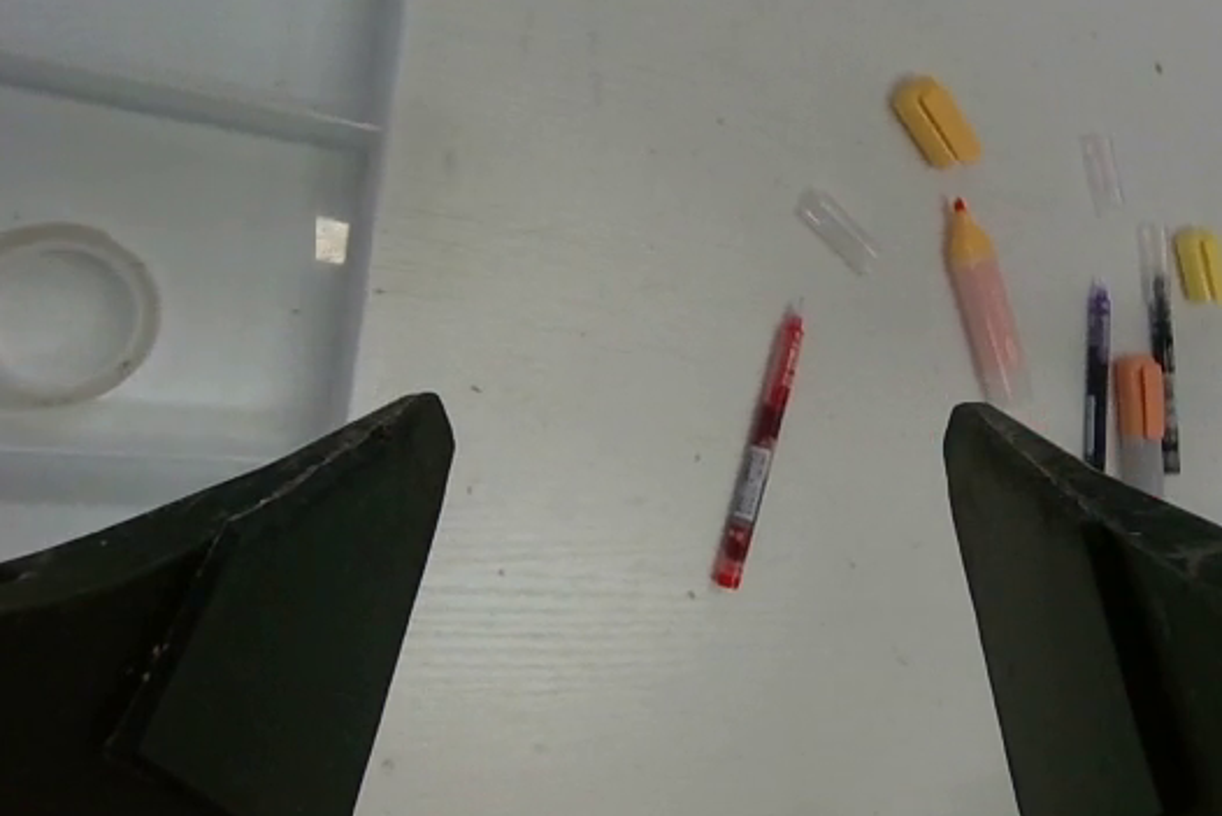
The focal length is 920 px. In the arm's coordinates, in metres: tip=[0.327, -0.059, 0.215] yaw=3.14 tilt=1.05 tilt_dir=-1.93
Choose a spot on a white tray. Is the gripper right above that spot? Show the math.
White tray: at (256, 217)
Going straight down, the gripper lands at: (421, 396)
Offset right in the image ≈ -0.053 m
Offset up in the image ≈ 0.058 m
Image right, in the arm's axes = (cos(yaw), sin(yaw)) = (cos(3.14), sin(3.14)) = (-1.000, 0.002)
Image up, in the arm's axes = (-sin(yaw), cos(yaw)) = (-0.002, -1.000)
Move = offset right × image right + offset up × image up = -0.053 × (-1.000, 0.002) + 0.058 × (-0.002, -1.000) = (0.053, -0.058) m
New position = tip + move = (0.327, -0.059) + (0.053, -0.058) = (0.380, -0.117) m
Distance to move = √(0.053² + (-0.058)²) = 0.079 m
Lined up (within 0.02 m)? 0.079 ≥ 0.02, so no
